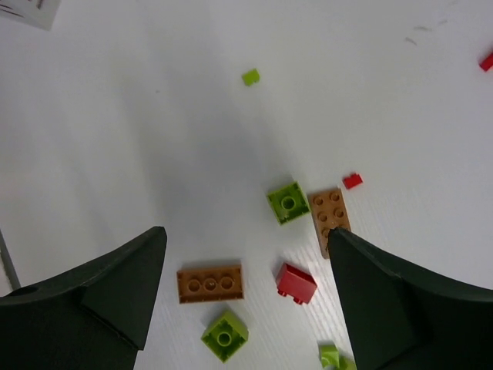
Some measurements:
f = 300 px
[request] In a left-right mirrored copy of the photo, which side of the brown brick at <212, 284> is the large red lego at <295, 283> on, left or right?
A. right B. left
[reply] B. left
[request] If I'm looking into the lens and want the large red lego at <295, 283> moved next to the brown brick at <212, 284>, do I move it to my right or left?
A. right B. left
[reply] A. right
